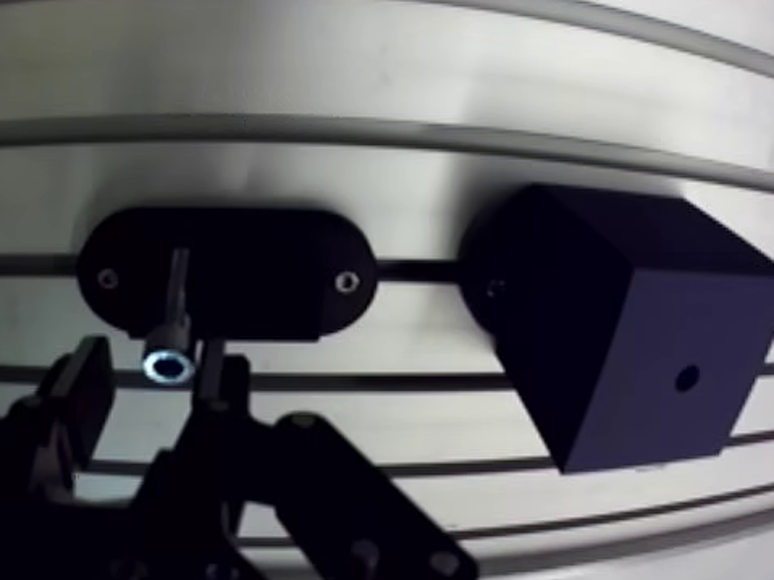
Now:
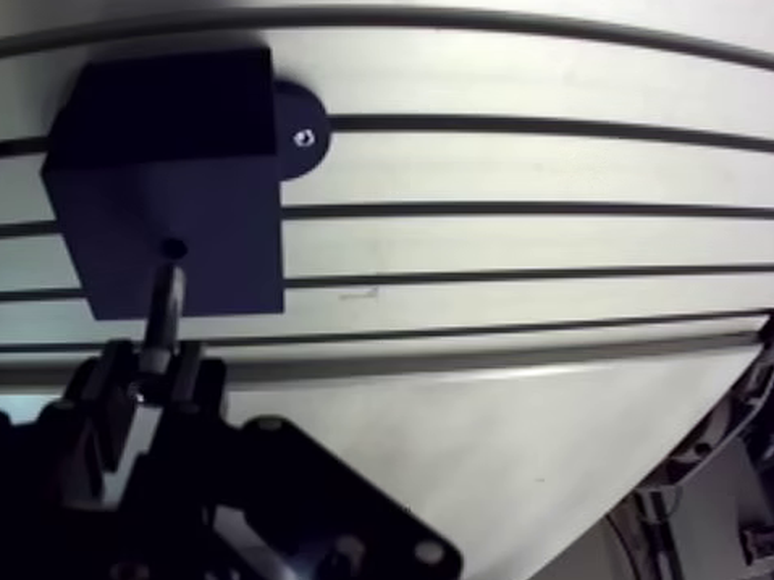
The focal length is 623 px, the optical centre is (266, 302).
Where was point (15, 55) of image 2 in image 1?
[450, 153]
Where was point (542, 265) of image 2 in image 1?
out of view
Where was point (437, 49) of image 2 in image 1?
[771, 214]
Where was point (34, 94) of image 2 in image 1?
[452, 207]
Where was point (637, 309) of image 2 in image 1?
out of view
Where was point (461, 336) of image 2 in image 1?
[694, 508]
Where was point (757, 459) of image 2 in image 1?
out of view
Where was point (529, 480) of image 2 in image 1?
out of view
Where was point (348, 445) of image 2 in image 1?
out of view
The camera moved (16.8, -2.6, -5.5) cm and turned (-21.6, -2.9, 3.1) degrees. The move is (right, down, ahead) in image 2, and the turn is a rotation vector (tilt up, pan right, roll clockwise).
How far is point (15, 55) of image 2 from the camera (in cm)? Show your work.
Match in image 1: (450, 153)
Lens distortion: too large to triangulate
Depth by eye ≈ 21.9 cm
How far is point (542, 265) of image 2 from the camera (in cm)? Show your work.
Match in image 1: out of view, so can't triangulate
Depth by eye ≈ 31.7 cm
